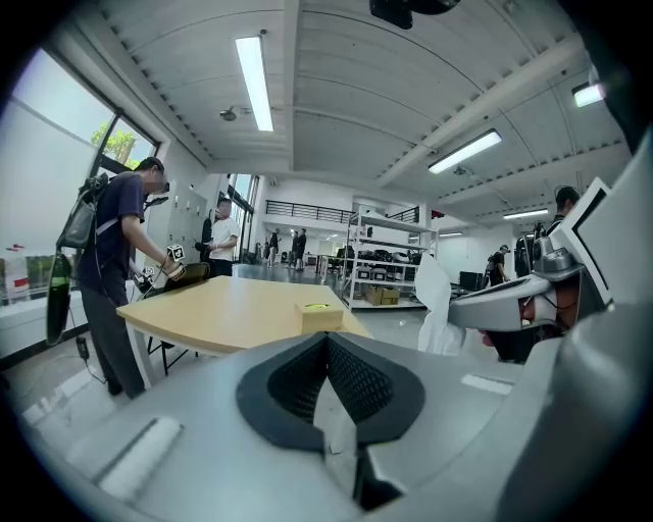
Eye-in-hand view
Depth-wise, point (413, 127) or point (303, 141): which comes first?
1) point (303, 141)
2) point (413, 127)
2
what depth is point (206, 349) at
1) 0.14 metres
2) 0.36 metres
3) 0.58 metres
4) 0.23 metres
2
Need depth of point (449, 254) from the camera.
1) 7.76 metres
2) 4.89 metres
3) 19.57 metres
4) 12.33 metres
2
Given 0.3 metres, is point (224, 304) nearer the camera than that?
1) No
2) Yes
1
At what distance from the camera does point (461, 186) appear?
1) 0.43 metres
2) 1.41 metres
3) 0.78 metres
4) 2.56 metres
4
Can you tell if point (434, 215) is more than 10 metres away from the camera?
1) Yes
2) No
2
